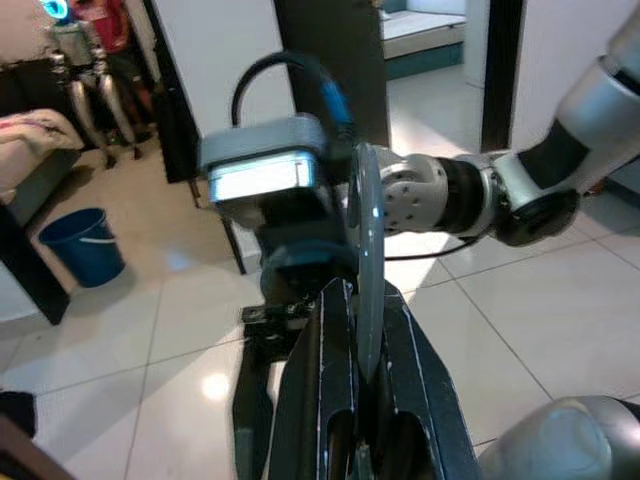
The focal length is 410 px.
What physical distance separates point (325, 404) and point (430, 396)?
0.017 metres

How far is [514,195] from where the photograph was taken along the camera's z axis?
317mm

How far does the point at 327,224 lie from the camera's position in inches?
6.92

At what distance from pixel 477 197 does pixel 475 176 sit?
0.055 ft

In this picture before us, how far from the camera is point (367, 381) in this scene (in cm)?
7.1

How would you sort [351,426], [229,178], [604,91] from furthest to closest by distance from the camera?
[604,91] → [229,178] → [351,426]

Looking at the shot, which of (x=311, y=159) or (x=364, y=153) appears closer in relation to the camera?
(x=364, y=153)

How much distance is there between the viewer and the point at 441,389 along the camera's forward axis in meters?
0.067

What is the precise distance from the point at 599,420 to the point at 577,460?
3.5 cm

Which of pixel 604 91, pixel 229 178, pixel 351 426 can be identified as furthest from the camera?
pixel 604 91

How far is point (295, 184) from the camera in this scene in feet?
0.486

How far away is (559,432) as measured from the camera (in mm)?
312

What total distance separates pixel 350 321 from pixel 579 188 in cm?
30.0

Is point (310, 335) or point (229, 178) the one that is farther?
point (229, 178)

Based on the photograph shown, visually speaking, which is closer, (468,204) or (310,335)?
(310,335)

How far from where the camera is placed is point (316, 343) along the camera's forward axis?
7.4 cm

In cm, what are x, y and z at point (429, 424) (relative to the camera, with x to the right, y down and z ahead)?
(1.7, 2.9, 6.2)

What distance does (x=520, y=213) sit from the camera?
31.4cm

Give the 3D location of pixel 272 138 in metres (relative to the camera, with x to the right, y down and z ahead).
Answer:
(-0.019, -0.038, 0.153)

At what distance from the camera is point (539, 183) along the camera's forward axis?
309 millimetres

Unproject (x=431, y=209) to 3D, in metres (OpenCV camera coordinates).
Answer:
(0.085, -0.022, 0.313)

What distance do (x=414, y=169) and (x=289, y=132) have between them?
6.70 inches

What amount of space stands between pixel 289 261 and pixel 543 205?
8.80 inches
